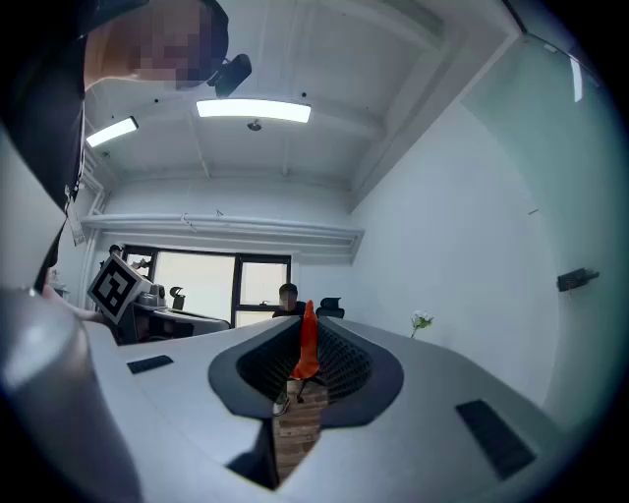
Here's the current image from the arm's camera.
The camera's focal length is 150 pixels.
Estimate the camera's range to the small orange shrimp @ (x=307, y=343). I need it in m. 0.09 m
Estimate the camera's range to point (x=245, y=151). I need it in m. 2.08 m
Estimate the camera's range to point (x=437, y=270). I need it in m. 1.02 m
